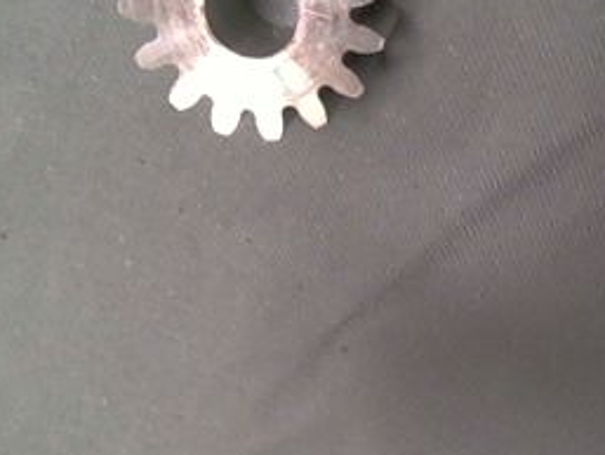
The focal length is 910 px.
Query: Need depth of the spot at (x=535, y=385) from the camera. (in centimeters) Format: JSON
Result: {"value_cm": 18.6}
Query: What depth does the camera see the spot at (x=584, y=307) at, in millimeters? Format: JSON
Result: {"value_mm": 177}
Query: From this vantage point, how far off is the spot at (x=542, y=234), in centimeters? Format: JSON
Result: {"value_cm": 17.3}
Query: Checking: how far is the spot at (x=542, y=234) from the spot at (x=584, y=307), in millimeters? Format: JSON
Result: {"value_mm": 18}
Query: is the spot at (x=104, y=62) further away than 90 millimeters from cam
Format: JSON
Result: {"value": true}
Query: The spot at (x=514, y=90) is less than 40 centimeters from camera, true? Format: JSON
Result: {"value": true}
